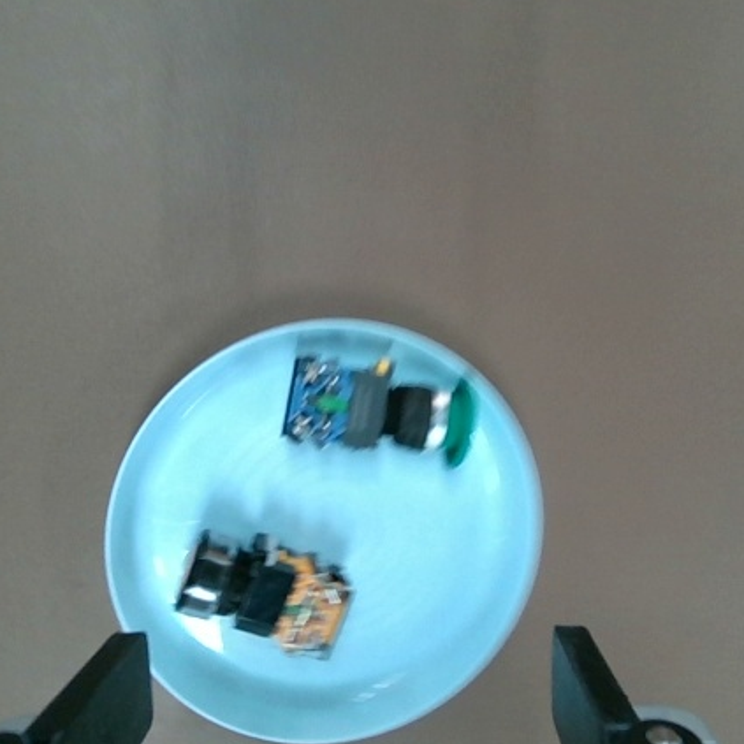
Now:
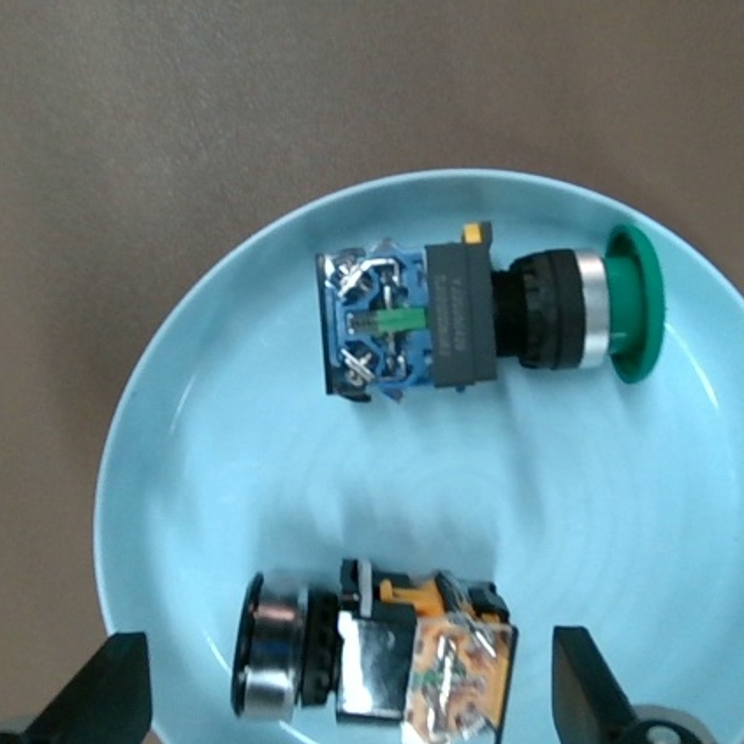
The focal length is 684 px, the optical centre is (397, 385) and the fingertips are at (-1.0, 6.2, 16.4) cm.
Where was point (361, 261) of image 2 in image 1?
[319, 366]
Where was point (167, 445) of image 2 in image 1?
[167, 440]
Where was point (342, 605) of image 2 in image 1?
[255, 558]
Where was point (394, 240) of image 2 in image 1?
[341, 357]
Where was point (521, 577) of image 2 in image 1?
[362, 565]
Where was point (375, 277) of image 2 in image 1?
[325, 377]
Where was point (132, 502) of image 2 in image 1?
[137, 470]
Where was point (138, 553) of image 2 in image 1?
[130, 500]
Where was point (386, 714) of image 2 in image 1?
[264, 626]
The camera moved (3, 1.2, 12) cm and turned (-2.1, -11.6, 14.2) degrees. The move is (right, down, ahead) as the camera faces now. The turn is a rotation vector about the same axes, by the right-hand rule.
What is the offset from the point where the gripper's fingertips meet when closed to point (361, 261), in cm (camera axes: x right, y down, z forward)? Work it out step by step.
Match in image 1: (319, 366)
Lens distortion: small
Corrected for the turn = (319, 366) rotated by (2.1, 11.6, -14.2) degrees = (451, 344)
Disparity in x = 451 - 361 = 90 px
Pixels from centre = 451 - 397 = 54 px
Depth = (focal length * move right - pixels from centre * move ahead) / disparity = (684 * 3 - 54 * 12) / 90 = (2052 - 648) / 90 = 1404 / 90 = 15.6 cm
Right of the camera = (x - centre x) * depth / focal length = (361 - 397) * 15.6 / 684 = -0.8 cm
Down from the camera = (y - centre y) * depth / focal length = (261 - 385) * 15.6 / 684 = -2.8 cm
Offset = (right, down, depth) - fingertips = (-0.8, -2.8, 15.6) - (-1.0, 6.2, 16.4) = (0.2, -9.0, -0.8) cm
If I closed now, would that point be between the fingertips? no
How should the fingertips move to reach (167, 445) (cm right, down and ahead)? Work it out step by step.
Match in image 1: (167, 440)
Lens distortion: small
Corrected for the turn = (167, 440) rotated by (2.1, 11.6, -14.2) degrees = (329, 449)
Disparity in x = 329 - 167 = 162 px
Pixels from centre = 329 - 397 = -68 px
Depth = (focal length * move right - pixels from centre * move ahead) / disparity = (684 * 3 - (-68) * 12) / 162 = (2052 - (-816)) / 162 = 2868 / 162 = 17.7 cm
Right of the camera = (x - centre x) * depth / focal length = (167 - 397) * 17.7 / 684 = -6.0 cm
Down from the camera = (y - centre y) * depth / focal length = (445 - 385) * 17.7 / 684 = 1.6 cm
Offset = (right, down, depth) - fingertips = (-6.0, 1.6, 17.7) - (-1.0, 6.2, 16.4) = (-5.0, -4.6, 1.3) cm
If I closed now, would that point be between the fingertips? no
